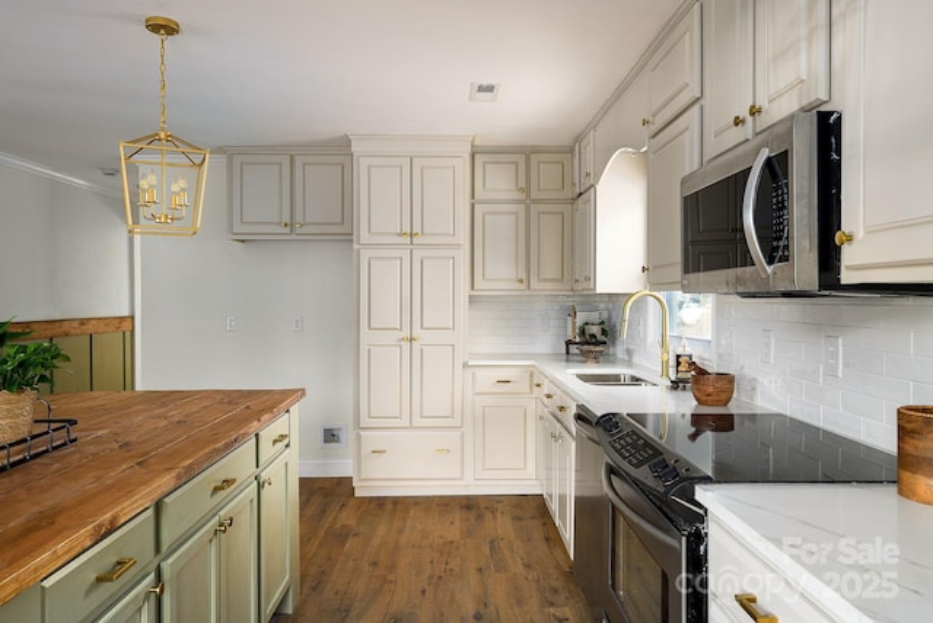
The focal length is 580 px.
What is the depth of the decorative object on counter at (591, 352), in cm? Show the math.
Edge pixels: (577, 349), (606, 349)
True span ≈ 18.5 cm
Span in the image = 606 - 577 = 29 px
Depth = focal length * true span / span in the image = 580 * 18.5 / 29 = 370.0 cm
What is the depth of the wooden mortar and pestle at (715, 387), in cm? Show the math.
Edge pixels: (690, 384), (735, 384)
True span ≈ 16.5 cm
Span in the image = 735 - 690 = 45 px
Depth = focal length * true span / span in the image = 580 * 16.5 / 45 = 212.7 cm
